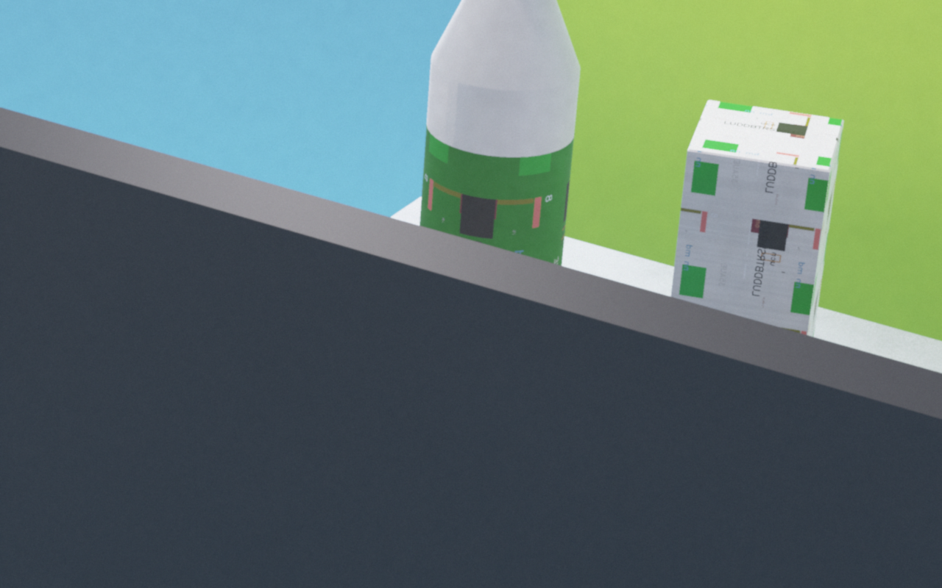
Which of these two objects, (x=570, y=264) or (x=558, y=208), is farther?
(x=570, y=264)

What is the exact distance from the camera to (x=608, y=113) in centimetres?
177.6

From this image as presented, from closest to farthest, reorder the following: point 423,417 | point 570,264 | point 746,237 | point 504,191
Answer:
point 423,417 < point 746,237 < point 504,191 < point 570,264

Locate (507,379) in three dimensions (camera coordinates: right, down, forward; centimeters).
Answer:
(0.8, 1.9, 60.2)

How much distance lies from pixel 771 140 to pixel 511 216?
168 mm

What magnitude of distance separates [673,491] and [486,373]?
0.161 ft

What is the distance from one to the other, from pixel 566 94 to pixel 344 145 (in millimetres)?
1983

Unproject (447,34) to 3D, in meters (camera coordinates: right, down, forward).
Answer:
(-0.012, -0.131, 1.377)

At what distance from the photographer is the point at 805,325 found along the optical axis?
4.191 ft

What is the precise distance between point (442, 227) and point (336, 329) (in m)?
0.783

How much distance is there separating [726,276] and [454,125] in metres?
0.178

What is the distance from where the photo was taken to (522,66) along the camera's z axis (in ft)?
4.452

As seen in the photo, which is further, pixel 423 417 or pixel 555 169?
pixel 555 169

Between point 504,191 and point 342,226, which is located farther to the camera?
point 504,191

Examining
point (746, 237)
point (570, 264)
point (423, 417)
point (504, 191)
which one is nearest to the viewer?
point (423, 417)

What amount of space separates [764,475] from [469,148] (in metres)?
0.805

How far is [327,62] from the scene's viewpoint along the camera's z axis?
359.7cm

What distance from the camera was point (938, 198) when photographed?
1687mm

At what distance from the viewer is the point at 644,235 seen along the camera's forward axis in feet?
5.893

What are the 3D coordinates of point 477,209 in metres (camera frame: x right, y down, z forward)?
(0.004, -0.043, 1.386)

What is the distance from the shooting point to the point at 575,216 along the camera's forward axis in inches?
71.48

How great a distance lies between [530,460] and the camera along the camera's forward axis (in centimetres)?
60.7

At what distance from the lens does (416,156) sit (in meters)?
3.328
